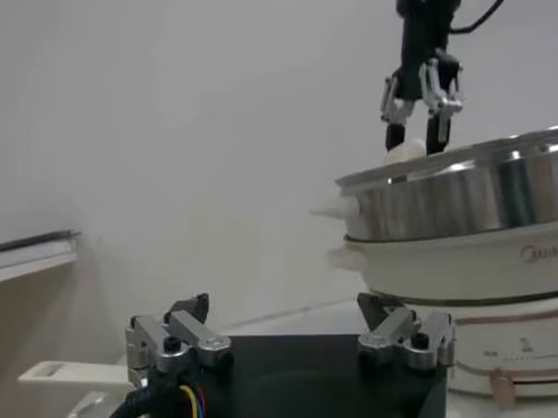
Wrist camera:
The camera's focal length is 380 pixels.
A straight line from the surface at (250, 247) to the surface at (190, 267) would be 127 mm long.
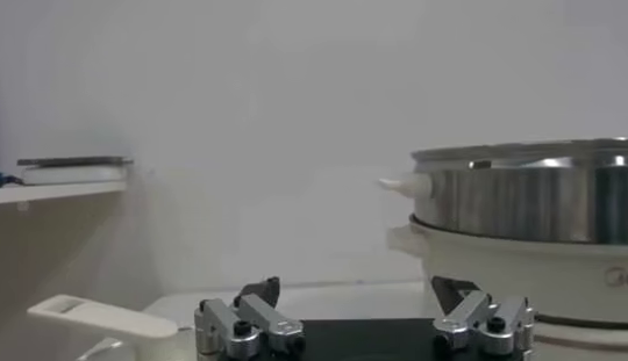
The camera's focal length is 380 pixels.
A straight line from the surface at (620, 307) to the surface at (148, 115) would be 724 mm long.
